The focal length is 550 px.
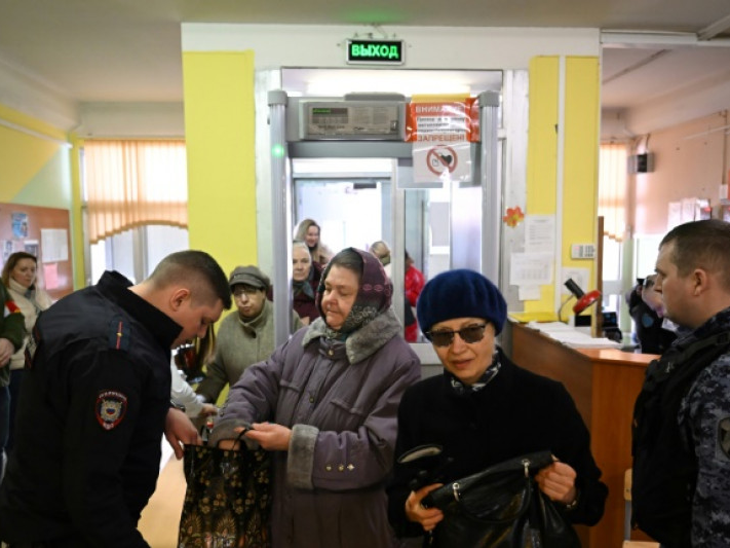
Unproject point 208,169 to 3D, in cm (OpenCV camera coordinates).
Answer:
(-96, -64, 343)

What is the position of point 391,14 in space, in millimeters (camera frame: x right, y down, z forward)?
(159, -1526, 3257)

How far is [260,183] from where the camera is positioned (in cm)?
344

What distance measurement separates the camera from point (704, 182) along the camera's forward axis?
526 centimetres

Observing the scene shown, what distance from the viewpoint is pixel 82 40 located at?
3859 mm

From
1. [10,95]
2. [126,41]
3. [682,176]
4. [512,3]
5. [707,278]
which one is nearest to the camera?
[707,278]

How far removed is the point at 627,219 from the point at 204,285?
6189mm

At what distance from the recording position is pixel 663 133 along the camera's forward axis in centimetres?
590

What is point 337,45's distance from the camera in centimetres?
343

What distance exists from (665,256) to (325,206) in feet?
7.36

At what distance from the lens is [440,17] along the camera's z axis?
330cm

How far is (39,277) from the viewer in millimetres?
5160

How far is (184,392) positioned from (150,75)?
12.0 ft

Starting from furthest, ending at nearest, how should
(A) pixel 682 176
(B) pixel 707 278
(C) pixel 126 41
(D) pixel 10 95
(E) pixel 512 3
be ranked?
(A) pixel 682 176 → (D) pixel 10 95 → (C) pixel 126 41 → (E) pixel 512 3 → (B) pixel 707 278

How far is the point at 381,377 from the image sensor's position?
5.29 feet

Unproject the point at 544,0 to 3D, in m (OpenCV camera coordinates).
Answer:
(1.00, -1.52, 3.05)

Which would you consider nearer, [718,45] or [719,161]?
[718,45]

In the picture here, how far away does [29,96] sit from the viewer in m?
4.89

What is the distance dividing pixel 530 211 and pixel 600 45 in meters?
1.15

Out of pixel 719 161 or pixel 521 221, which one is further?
pixel 719 161

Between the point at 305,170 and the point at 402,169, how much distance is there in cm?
59

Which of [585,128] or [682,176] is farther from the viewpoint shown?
[682,176]

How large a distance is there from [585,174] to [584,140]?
0.22 metres
